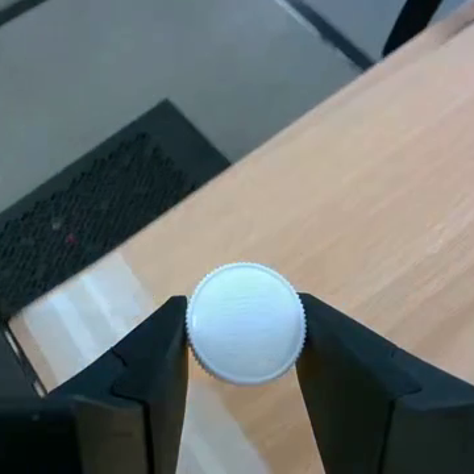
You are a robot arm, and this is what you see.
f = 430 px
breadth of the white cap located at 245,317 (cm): 2.5
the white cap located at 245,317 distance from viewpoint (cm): 9.0
